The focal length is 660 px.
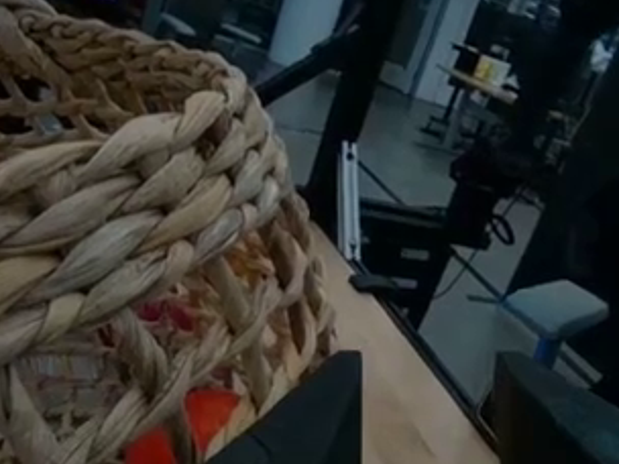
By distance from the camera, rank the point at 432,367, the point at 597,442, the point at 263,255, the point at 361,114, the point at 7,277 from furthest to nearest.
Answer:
the point at 361,114 → the point at 432,367 → the point at 263,255 → the point at 7,277 → the point at 597,442

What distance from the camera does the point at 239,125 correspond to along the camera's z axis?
0.16 meters

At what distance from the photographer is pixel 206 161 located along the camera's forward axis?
0.492ft

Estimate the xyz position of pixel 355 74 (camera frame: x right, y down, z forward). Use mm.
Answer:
(55, -182, 777)

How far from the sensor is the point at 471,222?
0.86 meters

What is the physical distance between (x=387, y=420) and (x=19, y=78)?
33.2 centimetres

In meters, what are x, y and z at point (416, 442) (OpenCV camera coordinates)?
(0.078, 0.153, 0.466)

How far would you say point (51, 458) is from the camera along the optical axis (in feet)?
0.37

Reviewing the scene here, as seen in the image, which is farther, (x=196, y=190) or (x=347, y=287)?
(x=347, y=287)

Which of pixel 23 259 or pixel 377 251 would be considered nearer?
pixel 23 259

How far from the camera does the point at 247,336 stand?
15.3 cm

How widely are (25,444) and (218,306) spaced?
53mm

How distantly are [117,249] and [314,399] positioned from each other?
0.06 m

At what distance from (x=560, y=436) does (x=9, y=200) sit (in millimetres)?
95

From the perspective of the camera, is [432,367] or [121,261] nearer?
[121,261]

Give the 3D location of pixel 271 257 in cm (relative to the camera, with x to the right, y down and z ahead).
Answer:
(-1.0, 0.7, 17.8)

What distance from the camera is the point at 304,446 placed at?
0.229 ft

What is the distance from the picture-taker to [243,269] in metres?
0.17

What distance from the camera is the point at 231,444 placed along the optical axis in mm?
71

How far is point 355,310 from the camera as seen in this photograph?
0.64 m

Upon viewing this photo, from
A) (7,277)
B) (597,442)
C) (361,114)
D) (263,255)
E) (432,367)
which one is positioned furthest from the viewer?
(361,114)

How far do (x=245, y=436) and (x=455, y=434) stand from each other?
1.498ft
